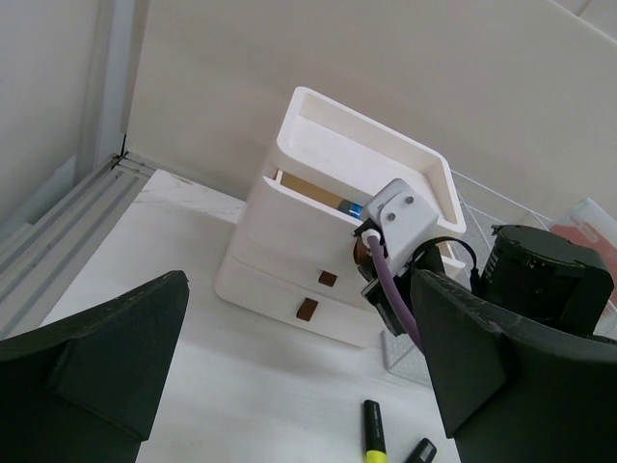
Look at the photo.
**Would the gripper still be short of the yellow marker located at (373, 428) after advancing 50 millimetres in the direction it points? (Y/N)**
N

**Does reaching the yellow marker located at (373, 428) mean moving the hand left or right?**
right

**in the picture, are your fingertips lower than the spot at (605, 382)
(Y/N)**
N

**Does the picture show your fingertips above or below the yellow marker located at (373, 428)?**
above

